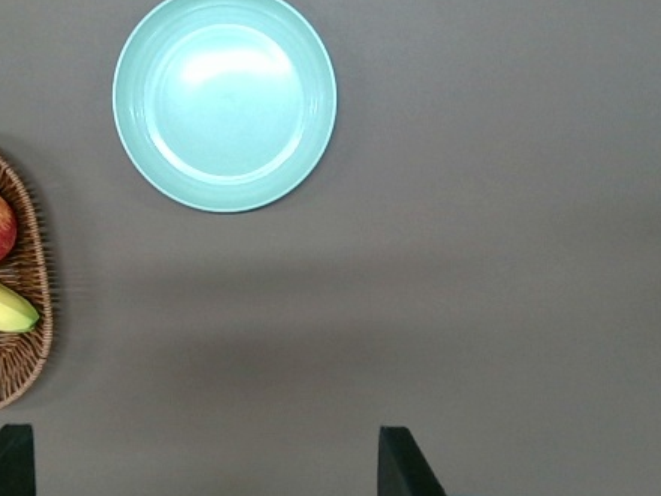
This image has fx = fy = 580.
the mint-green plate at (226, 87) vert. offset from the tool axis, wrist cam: Up by 148 mm.
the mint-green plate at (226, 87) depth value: 528 mm.
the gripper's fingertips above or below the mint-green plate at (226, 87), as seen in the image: Below.
